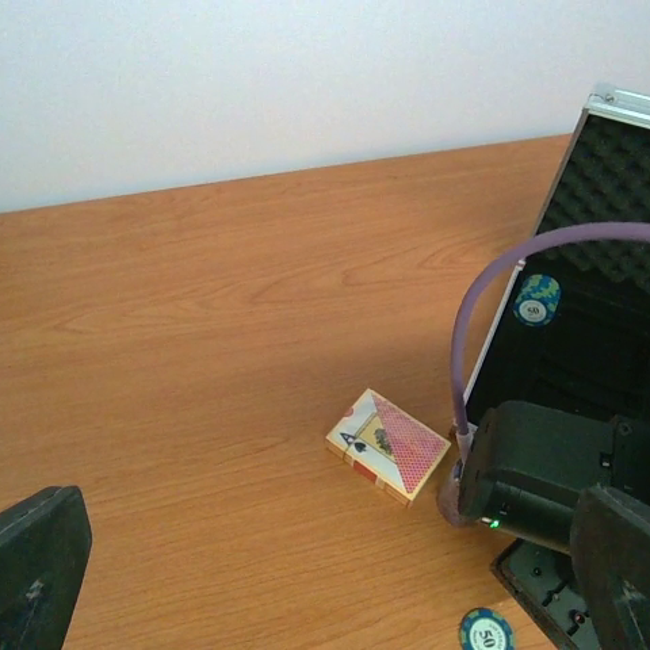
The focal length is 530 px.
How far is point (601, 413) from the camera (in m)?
0.487
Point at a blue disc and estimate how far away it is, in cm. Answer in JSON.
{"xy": [535, 308], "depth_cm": 53.7}
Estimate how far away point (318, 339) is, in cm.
54.9
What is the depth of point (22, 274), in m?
0.602
